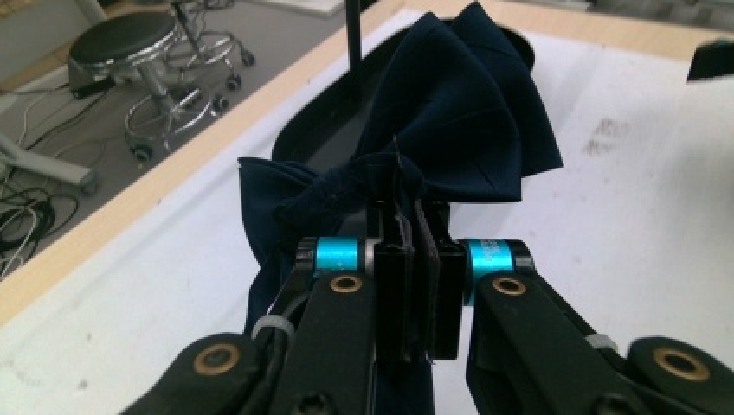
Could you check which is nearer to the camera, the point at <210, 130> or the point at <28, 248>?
point at <210, 130>
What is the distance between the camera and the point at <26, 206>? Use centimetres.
130.9
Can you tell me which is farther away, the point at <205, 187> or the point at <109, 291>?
point at <205, 187>
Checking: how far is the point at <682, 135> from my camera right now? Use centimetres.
30.7
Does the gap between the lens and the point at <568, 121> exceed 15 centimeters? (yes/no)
yes
